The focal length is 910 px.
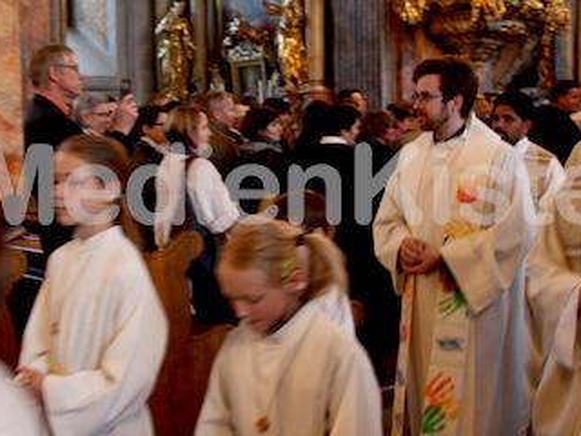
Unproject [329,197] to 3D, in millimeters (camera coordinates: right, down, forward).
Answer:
(261, -142, 6151)

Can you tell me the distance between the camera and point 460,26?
13392mm

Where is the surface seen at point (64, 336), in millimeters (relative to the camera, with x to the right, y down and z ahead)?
(-649, 342, 2577)

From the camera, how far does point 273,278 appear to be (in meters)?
2.41

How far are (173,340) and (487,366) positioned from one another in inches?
66.4

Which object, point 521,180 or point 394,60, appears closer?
point 521,180

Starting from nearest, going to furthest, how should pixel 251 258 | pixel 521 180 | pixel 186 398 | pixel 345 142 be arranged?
pixel 251 258
pixel 521 180
pixel 186 398
pixel 345 142

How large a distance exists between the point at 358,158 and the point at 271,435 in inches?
150

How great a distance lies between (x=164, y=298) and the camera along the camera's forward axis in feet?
15.3

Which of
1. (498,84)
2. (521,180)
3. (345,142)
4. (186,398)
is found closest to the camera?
(521,180)

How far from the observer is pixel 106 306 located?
8.35 ft

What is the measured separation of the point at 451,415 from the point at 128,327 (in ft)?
6.02

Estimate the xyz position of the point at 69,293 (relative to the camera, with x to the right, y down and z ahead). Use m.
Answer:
(-0.64, 0.22, 2.60)

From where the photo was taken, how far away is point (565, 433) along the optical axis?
342 centimetres

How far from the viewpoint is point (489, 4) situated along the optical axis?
43.7ft

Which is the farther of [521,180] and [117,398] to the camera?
[521,180]

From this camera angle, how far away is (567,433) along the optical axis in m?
3.42

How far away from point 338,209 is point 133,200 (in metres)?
1.88

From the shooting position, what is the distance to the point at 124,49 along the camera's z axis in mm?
16246

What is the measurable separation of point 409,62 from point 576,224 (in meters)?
10.1

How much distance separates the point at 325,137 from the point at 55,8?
2673 mm

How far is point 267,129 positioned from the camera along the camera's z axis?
728 cm
